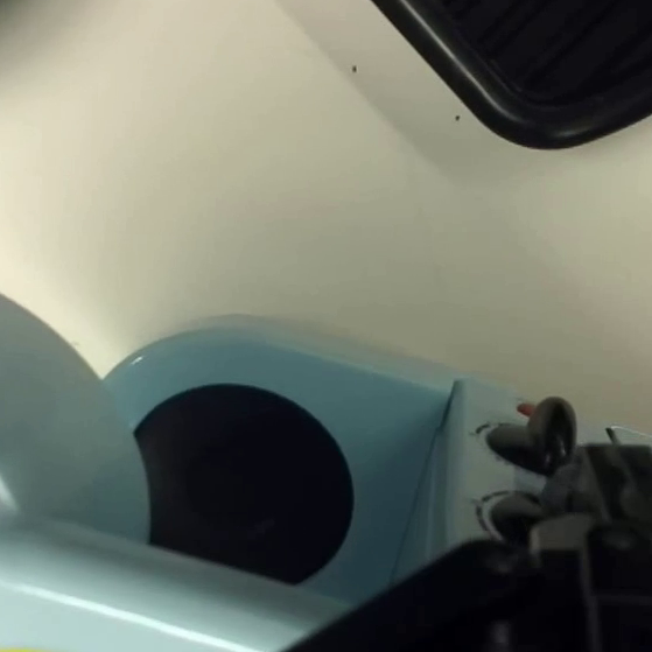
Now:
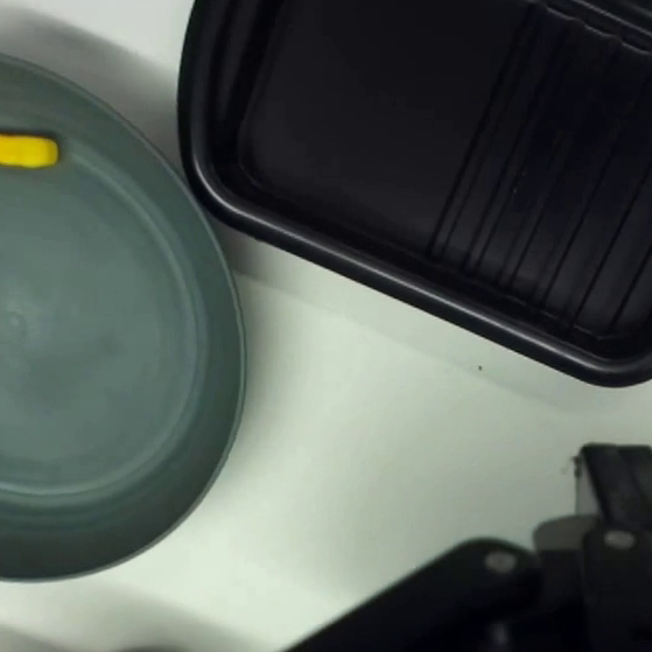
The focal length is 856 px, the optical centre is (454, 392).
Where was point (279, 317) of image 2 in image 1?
out of view
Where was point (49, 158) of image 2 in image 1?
out of view
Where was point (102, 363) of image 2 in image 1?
out of view
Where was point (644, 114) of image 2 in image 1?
out of view
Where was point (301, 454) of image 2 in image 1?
[71, 89]
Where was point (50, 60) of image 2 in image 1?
out of view
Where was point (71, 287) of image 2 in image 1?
out of view
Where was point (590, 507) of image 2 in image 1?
on the gripper
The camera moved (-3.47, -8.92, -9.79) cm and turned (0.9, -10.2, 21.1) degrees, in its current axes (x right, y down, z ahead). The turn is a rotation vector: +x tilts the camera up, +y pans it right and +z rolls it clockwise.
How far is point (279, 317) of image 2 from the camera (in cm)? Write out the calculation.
In image 1: out of view, so can't triangulate
Depth by eye ≈ 41.1 cm
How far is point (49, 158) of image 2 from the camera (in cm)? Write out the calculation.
In image 1: out of view, so can't triangulate
Depth by eye ≈ 38.3 cm
